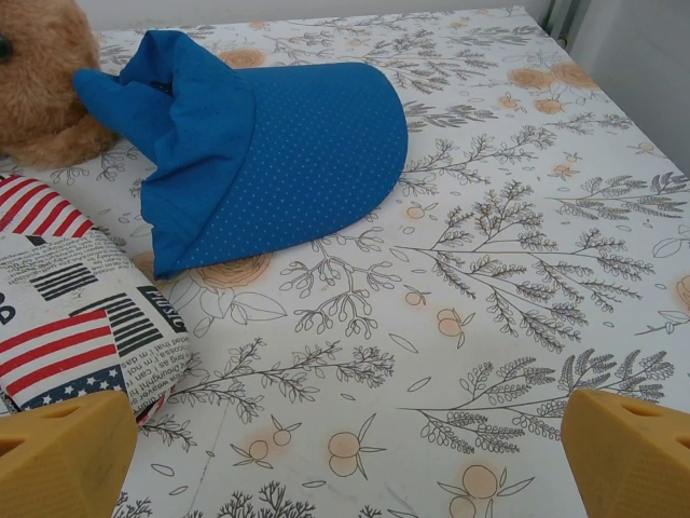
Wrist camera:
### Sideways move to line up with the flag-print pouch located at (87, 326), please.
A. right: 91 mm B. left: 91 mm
B. left: 91 mm

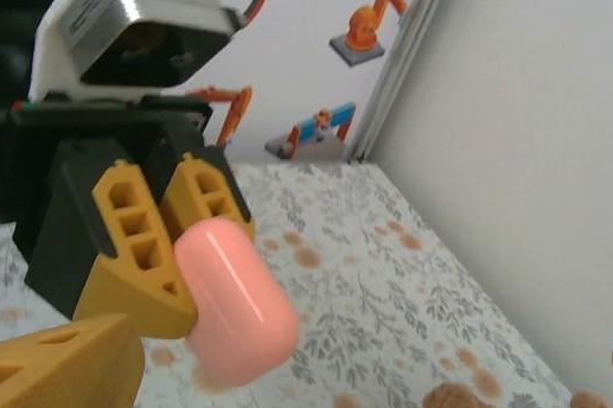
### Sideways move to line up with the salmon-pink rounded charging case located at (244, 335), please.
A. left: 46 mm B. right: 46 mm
A. left: 46 mm

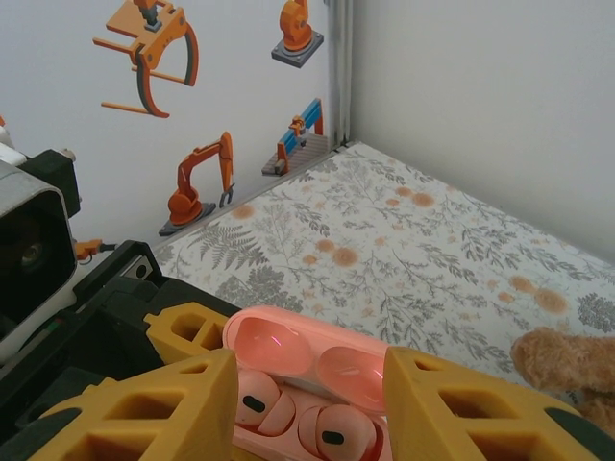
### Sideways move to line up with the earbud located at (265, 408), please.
Left: 14 mm.

